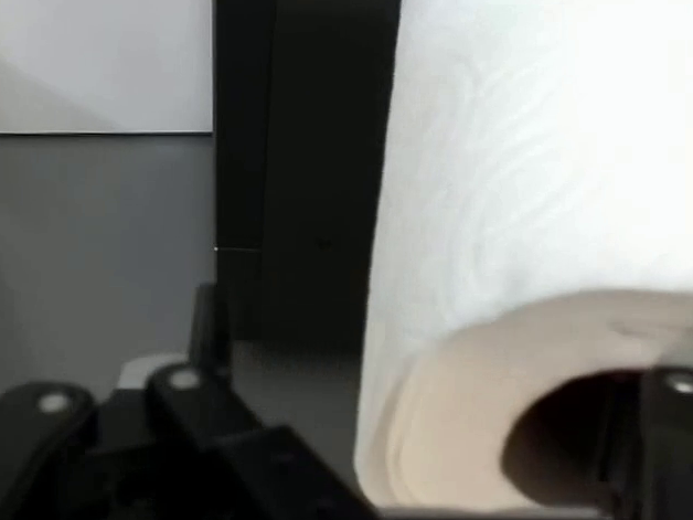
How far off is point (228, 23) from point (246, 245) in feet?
0.52

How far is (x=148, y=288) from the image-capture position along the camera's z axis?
2.192ft

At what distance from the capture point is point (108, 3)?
68.6 centimetres

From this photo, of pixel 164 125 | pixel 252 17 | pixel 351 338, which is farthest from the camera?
pixel 164 125

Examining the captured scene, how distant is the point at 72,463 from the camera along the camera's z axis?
104 millimetres

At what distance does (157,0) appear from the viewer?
69.1 cm

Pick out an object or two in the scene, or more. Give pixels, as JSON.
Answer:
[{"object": "roll", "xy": [578, 99]}]

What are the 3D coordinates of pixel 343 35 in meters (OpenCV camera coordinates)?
(-0.002, -0.107, 0.386)

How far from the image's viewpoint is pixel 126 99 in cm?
76.6

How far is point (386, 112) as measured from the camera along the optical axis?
1.395 feet

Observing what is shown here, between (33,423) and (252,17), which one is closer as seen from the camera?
(33,423)

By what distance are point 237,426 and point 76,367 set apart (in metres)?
0.54

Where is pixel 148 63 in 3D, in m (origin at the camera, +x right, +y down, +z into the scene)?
(-0.185, -0.184, 0.737)

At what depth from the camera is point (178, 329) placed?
0.64m

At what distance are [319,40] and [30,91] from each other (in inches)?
18.15

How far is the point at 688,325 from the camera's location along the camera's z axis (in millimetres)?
129

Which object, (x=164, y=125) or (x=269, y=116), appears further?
(x=164, y=125)

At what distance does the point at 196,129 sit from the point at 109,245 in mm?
173
